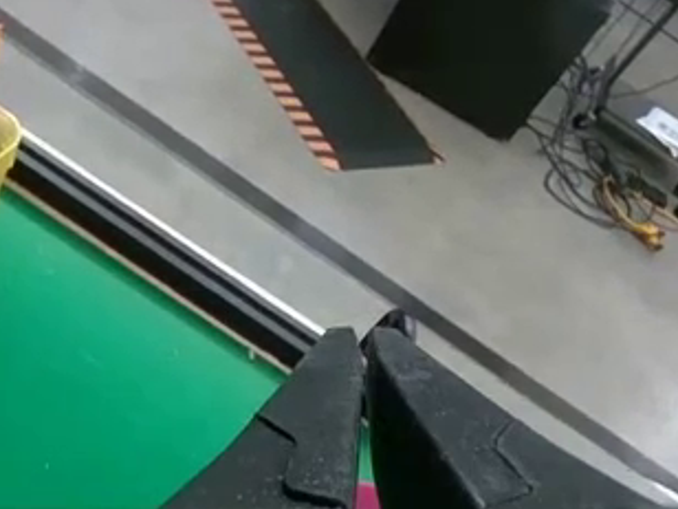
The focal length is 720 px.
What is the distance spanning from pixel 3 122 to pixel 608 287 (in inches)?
87.46

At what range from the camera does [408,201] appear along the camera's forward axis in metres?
2.168

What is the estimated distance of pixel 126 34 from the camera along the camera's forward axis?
210.2 centimetres

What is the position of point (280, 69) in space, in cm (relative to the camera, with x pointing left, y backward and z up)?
(19.4, -233.2, 60.4)

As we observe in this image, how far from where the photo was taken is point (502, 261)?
7.137ft

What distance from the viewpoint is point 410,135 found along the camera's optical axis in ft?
7.907

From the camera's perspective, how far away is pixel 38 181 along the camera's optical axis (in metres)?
0.419

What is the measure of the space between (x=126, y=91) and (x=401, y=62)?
105.5 cm

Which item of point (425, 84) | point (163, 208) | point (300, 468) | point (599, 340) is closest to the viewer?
point (300, 468)

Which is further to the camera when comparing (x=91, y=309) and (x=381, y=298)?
(x=381, y=298)

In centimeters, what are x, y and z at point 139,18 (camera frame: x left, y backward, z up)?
(61.8, -218.3, 72.9)

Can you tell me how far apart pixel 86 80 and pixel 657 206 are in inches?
85.14

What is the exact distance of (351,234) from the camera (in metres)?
1.954

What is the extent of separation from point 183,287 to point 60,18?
1.871 meters

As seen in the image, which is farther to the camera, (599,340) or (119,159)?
(599,340)

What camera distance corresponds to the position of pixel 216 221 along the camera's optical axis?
1759 mm

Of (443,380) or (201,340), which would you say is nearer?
(443,380)

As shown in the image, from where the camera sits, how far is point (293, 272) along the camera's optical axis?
1.762 metres

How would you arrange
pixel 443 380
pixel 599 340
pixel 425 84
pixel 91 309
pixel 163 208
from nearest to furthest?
pixel 443 380
pixel 91 309
pixel 163 208
pixel 599 340
pixel 425 84

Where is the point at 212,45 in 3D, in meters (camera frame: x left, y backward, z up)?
(0.407, -2.267, 0.668)

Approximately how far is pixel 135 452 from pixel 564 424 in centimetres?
166.4

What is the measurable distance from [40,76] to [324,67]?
98.1 centimetres

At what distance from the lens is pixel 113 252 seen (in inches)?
16.68
